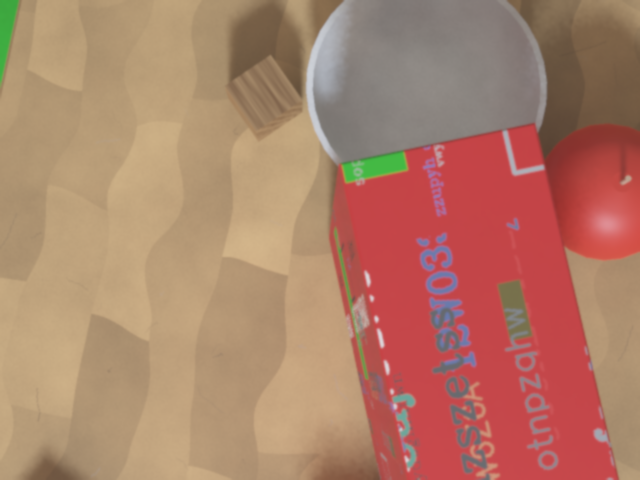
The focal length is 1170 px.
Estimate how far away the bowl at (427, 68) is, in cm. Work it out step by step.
Physical size ~ 11.4 cm
Endpoints: (306, 89), (539, 49)
Size in pixels = sqrt((539 - 306)**2 + (89 - 49)**2) = 236 px
Depth = focal length * physical size / size in pixels = 1170 * 11.4 / 236 = 56.5 cm
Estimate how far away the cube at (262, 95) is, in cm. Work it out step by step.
Physical size ~ 3.3 cm
Endpoints: (246, 71), (282, 125)
Size in pixels = sqrt((282 - 246)**2 + (125 - 71)**2) = 65 px
Depth = focal length * physical size / size in pixels = 1170 * 3.3 / 65 = 59.4 cm
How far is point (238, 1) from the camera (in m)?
0.598
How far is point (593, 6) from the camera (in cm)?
59.9
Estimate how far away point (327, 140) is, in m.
0.558
